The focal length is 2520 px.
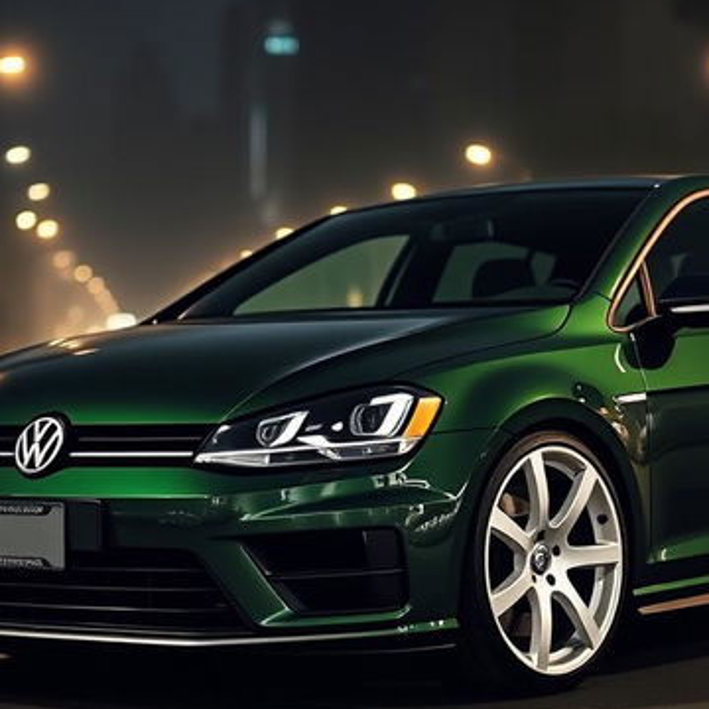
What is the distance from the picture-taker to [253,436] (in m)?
7.18

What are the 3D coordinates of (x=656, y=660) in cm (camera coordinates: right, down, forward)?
(101, 103, 842)

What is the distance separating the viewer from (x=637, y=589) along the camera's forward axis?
7.93 metres

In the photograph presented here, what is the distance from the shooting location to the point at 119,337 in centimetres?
816

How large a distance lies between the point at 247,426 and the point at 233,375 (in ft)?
0.89

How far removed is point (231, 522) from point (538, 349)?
1.23 m

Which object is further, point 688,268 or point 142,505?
point 688,268

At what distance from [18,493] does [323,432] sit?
93 centimetres

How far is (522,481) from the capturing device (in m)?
7.65

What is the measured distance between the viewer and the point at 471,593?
23.8 feet

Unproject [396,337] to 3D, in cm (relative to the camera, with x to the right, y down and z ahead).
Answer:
(13, -5, 759)

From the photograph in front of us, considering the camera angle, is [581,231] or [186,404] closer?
[186,404]

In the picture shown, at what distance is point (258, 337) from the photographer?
784 cm

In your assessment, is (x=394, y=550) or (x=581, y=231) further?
(x=581, y=231)

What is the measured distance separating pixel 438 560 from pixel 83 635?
1048 mm

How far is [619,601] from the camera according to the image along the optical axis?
25.7 ft

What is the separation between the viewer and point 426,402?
23.9ft

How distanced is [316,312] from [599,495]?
125cm

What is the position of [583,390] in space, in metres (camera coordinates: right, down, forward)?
(0.71, 0.11, 7.75)

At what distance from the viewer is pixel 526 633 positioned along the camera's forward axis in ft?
25.2

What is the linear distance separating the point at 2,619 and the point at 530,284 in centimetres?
222
